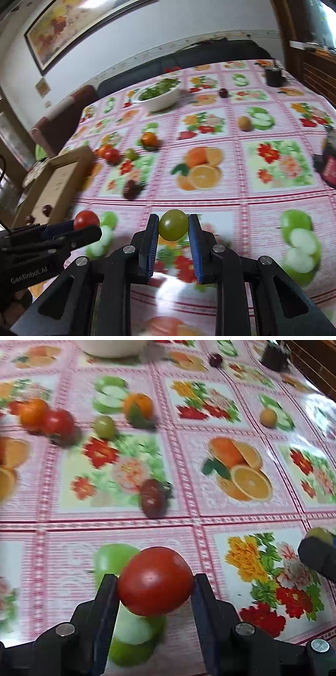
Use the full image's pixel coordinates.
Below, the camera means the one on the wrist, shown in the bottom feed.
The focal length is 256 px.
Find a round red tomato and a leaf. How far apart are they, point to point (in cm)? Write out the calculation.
Round red tomato: at (155, 586), depth: about 10.4 cm
Leaf: at (137, 416), depth: about 24.3 cm
Gap in the image plane: about 13.0 cm
Depth gap = 24.3 - 10.4 = 13.9 cm
Straight-line distance = sqrt(gap in the image plane^2 + depth gap^2) = sqrt(13.0^2 + 13.9^2) = 19.0 cm
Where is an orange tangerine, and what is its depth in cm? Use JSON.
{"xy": [34, 413], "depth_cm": 21.5}
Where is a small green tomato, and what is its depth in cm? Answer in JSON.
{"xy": [104, 426], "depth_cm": 23.3}
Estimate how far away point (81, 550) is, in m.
0.18
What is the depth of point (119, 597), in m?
0.11
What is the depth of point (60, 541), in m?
0.18
